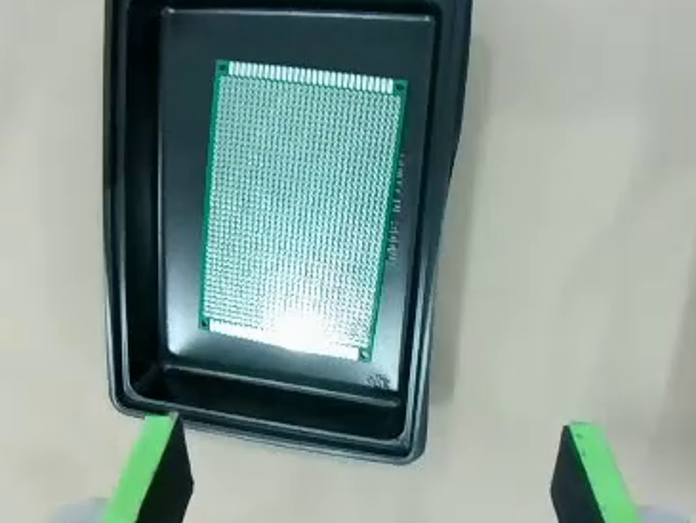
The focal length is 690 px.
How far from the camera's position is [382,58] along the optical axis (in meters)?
0.26

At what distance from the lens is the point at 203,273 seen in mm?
298

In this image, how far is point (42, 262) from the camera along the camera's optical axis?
31.6cm

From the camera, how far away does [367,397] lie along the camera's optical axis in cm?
29.6

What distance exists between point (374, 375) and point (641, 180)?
0.14m

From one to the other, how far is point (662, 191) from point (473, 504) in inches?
6.48

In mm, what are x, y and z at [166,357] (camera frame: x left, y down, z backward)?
(85, 45, -311)

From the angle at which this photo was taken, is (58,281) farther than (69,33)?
Yes

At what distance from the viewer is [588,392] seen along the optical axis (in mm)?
278

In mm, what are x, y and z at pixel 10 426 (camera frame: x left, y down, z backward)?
(193, 95, -351)

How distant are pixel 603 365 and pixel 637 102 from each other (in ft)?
0.36

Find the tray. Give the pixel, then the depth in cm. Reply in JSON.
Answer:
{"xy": [269, 428], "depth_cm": 28.2}

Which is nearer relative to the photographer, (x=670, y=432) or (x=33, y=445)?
(x=670, y=432)

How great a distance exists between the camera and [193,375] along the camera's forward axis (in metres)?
0.31

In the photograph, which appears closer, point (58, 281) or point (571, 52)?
point (571, 52)

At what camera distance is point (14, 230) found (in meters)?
0.32

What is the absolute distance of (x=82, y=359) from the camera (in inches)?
12.82

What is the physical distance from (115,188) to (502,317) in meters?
0.17
